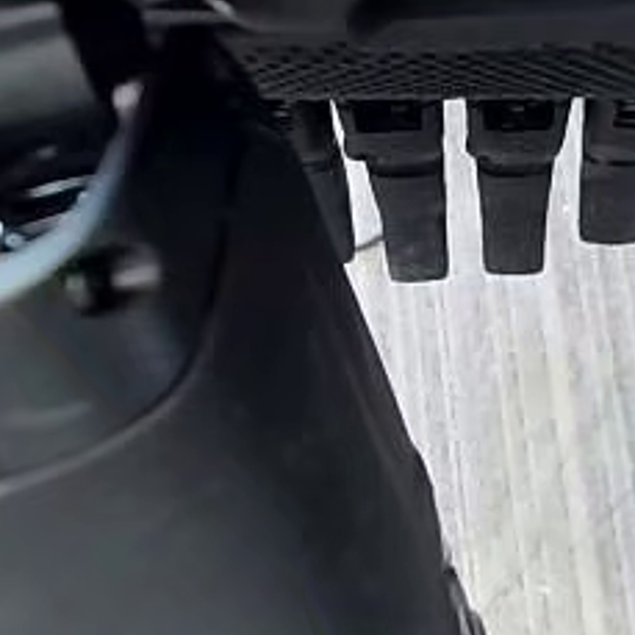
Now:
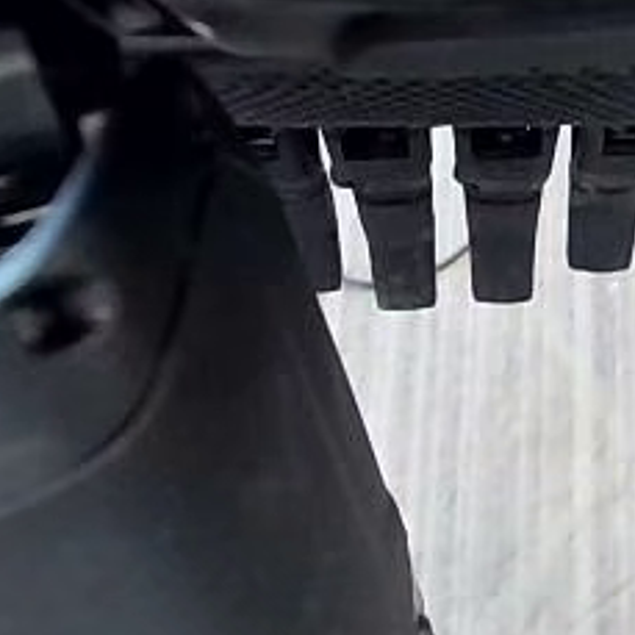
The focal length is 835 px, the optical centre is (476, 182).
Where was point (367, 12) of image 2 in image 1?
on the gripper
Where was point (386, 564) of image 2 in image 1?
on the gripper
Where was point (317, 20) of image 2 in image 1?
on the gripper
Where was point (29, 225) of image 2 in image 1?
moved
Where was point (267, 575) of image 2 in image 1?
on the gripper
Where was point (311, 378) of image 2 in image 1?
on the gripper
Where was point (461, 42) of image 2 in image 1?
on the gripper
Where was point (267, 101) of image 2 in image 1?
on the gripper
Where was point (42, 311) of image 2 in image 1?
on the gripper
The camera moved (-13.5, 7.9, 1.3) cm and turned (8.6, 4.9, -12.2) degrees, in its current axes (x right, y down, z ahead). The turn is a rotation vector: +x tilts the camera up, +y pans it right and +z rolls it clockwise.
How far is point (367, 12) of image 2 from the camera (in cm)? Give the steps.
In image 1: it moves with the camera, so can't triangulate
Depth by eye ≈ 5.6 cm
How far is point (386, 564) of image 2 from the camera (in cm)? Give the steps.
In image 1: it moves with the camera, so can't triangulate
Depth by eye ≈ 8.6 cm
